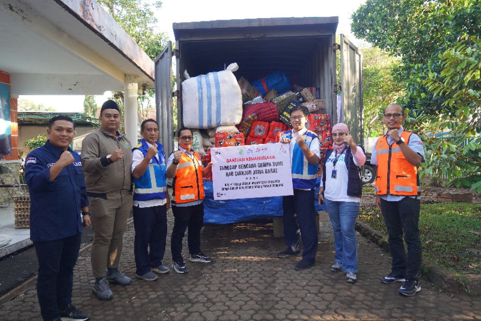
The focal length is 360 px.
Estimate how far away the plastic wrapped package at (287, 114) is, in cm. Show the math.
Endpoints: (294, 100), (284, 123)
Actual span ≈ 36.5 cm
Span in the image = √((294 − 284)² + (123 − 100)²) = 25 px
Distance from the camera = focal length × actual span ÷ span in the image = 360 × 36.5 ÷ 25 = 525.6 cm
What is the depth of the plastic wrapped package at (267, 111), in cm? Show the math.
Endpoints: (255, 112), (279, 112)
Actual span ≈ 34.2 cm
Span in the image = 279 − 255 = 24 px
Distance from the camera = focal length × actual span ÷ span in the image = 360 × 34.2 ÷ 24 = 513.0 cm
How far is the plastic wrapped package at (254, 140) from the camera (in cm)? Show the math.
Endpoints: (245, 140), (264, 140)
Actual span ≈ 27.6 cm
Span in the image = 264 − 245 = 19 px
Distance from the camera = focal length × actual span ÷ span in the image = 360 × 27.6 ÷ 19 = 522.9 cm
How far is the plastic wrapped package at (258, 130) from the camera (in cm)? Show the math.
Endpoints: (250, 127), (268, 131)
Actual span ≈ 26.1 cm
Span in the image = √((268 − 250)² + (131 − 127)²) = 18 px
Distance from the camera = focal length × actual span ÷ span in the image = 360 × 26.1 ÷ 18 = 522.0 cm
